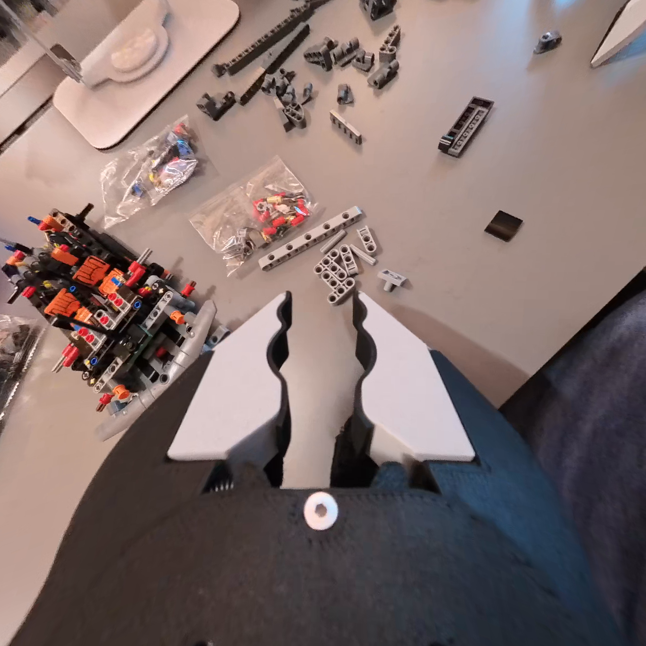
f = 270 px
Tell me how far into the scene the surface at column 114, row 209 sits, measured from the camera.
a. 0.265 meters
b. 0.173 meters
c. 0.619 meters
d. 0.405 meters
a
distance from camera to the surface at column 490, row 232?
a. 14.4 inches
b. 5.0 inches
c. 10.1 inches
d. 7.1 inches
d
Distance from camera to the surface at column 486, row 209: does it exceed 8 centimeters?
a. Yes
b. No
a
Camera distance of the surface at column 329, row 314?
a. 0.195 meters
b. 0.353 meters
a
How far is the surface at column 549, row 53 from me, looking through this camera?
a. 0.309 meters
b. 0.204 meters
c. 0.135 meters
b
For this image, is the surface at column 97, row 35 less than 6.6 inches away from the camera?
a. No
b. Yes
a
